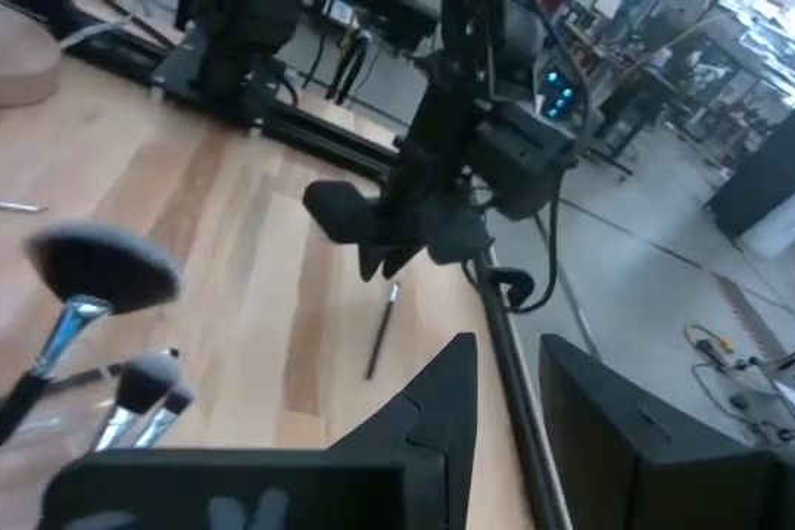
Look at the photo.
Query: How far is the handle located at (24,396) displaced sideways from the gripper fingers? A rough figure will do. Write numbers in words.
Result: Left nine inches.
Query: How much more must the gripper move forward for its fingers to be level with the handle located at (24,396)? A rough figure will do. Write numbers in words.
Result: Four inches.
